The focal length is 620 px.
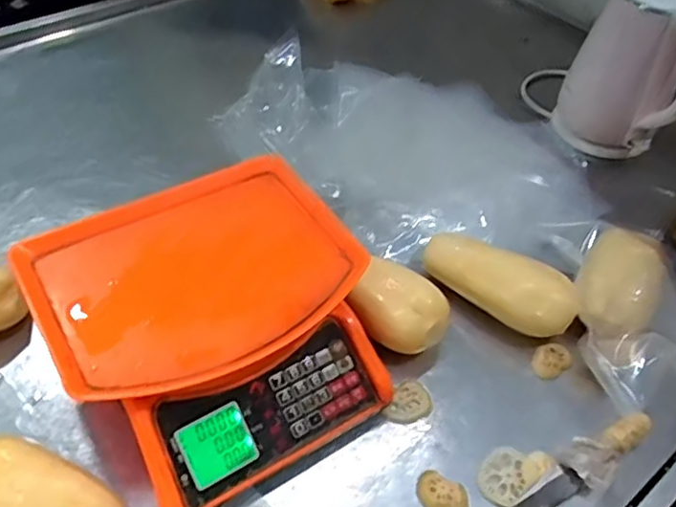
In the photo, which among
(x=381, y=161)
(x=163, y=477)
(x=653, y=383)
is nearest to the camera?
(x=163, y=477)

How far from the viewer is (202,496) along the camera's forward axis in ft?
1.714

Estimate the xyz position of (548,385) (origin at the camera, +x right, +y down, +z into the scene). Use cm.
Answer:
(22.4, 14.1, 66.1)

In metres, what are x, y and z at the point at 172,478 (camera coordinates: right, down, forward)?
(-0.136, 0.185, 0.508)

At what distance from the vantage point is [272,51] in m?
0.870

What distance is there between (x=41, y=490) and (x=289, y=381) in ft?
0.706

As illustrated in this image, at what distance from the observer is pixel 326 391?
57.5cm

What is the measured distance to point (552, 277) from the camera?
25.34 inches

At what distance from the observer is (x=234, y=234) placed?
62.7 centimetres

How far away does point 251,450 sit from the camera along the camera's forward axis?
543 millimetres

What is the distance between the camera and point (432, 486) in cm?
56.6

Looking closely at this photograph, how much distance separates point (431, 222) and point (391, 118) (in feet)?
0.499

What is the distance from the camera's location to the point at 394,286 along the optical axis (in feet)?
2.063

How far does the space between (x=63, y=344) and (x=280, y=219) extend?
23.4 centimetres

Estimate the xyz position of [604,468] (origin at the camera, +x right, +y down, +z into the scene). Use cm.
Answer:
(23.9, 19.2, 55.5)

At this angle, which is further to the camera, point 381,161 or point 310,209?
point 381,161

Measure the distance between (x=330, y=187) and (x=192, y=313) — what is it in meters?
0.294

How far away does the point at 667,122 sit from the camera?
79.9 centimetres

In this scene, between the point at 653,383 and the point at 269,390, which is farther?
the point at 653,383

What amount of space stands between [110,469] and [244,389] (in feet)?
0.483

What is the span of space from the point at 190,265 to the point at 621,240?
449mm

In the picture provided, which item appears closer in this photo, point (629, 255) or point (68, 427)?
point (68, 427)

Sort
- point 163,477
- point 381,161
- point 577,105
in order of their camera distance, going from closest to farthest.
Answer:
point 163,477 → point 381,161 → point 577,105
